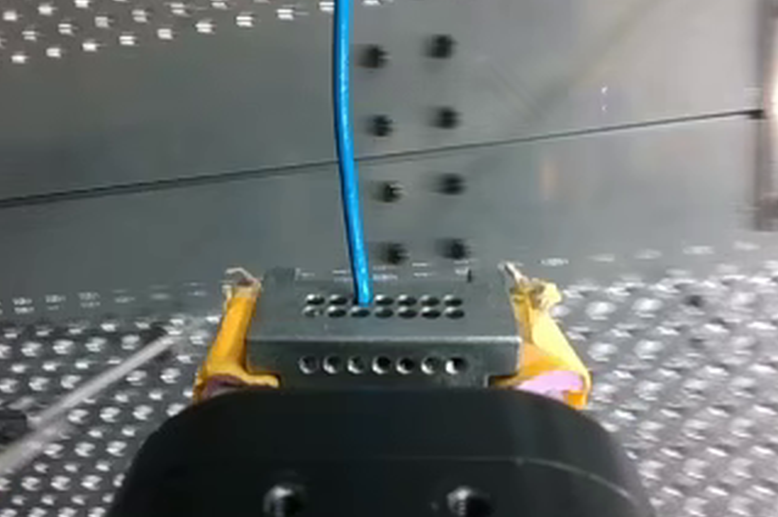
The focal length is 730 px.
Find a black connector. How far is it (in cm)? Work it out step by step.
Location: (379, 342)
Opposite edges: (249, 330), (515, 324)
Size in pixels = sqrt((515 - 249)^2 + (330 - 324)^2) = 266 px
Physical size ≈ 4.1 cm
Depth = focal length * physical size / size in pixels = 730 * 4.1 / 266 = 11.3 cm
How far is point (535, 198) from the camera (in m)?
0.33
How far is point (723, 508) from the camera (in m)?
0.35
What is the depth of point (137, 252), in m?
0.38
